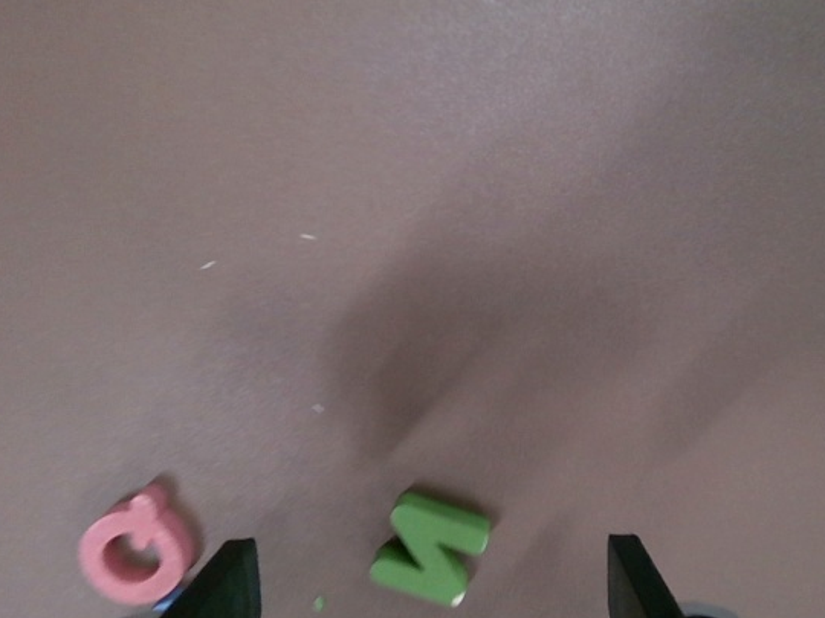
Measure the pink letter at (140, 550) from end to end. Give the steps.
Physical span ≈ 3.5 cm
Opposite edges: (92, 584), (185, 520)
Apparent span = sqrt((185 - 92)^2 + (584 - 520)^2) = 113 px
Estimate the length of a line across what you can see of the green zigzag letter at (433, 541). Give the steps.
Physical span ≈ 3.4 cm
Opposite edges: (415, 595), (448, 502)
Apparent span = sqrt((448 - 415)^2 + (595 - 502)^2) = 99 px
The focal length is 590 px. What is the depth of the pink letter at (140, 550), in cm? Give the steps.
Depth = focal length * physical span / apparent span = 590 * 3.5 / 113 = 18.3 cm
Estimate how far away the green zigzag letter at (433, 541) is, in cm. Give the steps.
Depth = focal length * physical span / apparent span = 590 * 3.4 / 99 = 20.3 cm
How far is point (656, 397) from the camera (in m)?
0.184
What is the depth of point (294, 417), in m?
0.186
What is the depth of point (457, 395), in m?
0.184
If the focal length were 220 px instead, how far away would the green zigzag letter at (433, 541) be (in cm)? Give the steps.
Depth = focal length * physical span / apparent span = 220 * 3.4 / 99 = 7.6 cm
